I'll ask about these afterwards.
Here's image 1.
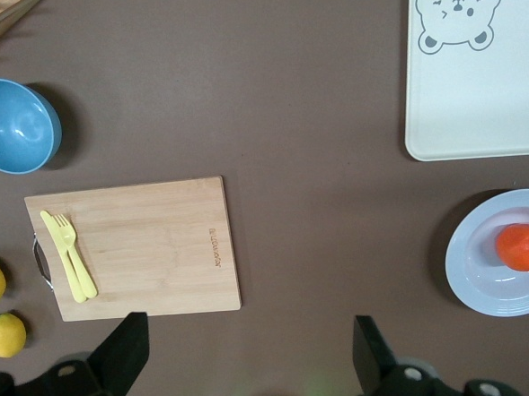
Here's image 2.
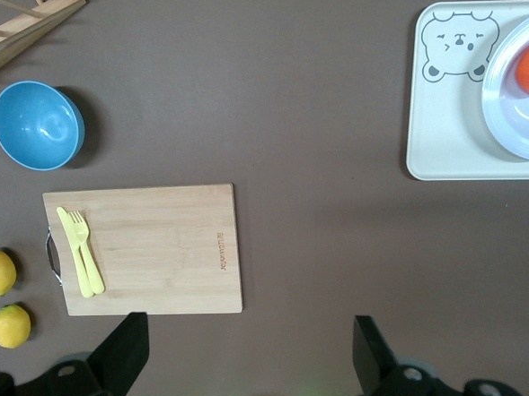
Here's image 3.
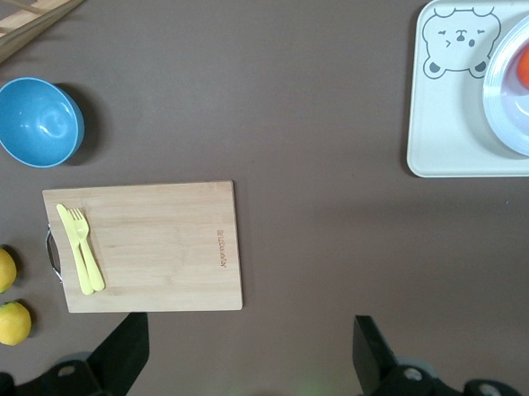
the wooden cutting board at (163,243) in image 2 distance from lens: 613 millimetres
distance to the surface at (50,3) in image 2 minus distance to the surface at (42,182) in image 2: -89 millimetres
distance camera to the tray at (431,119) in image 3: 549 millimetres
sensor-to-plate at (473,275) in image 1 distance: 561 millimetres
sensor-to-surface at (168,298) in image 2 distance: 637 millimetres
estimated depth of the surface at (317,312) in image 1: 617 millimetres
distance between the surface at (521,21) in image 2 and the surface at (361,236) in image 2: 409 millimetres
